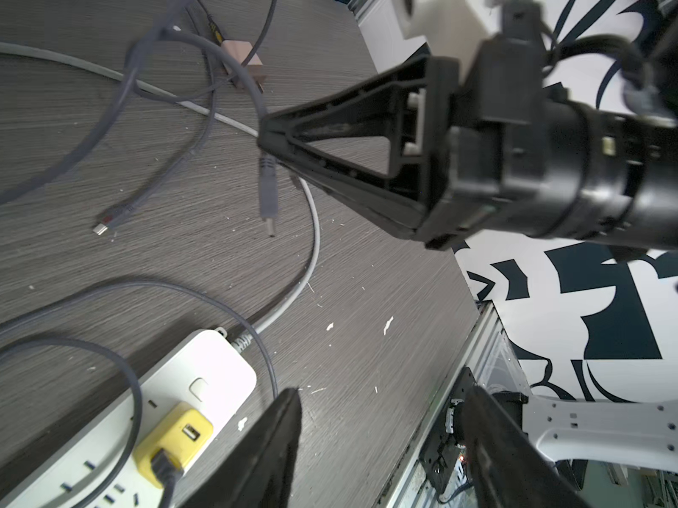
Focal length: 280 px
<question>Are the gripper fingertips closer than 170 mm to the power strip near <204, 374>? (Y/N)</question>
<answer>N.</answer>
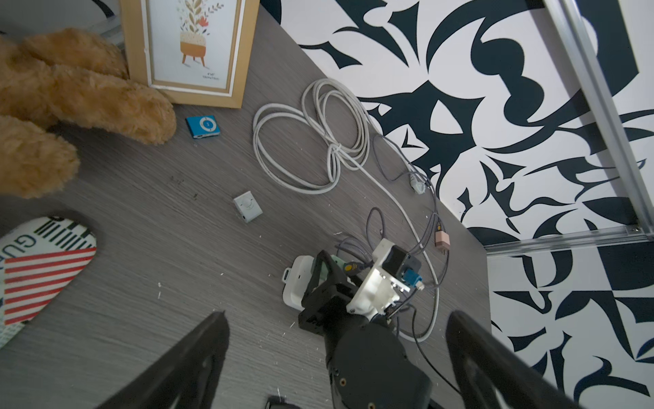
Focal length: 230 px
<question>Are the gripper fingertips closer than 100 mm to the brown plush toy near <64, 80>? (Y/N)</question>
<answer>N.</answer>
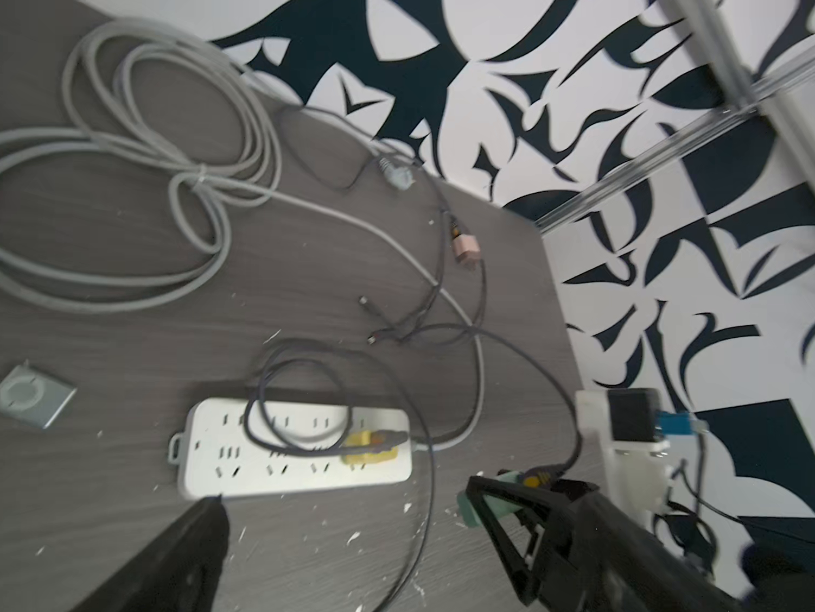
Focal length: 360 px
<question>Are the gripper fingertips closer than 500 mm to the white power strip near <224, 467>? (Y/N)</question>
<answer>Y.</answer>
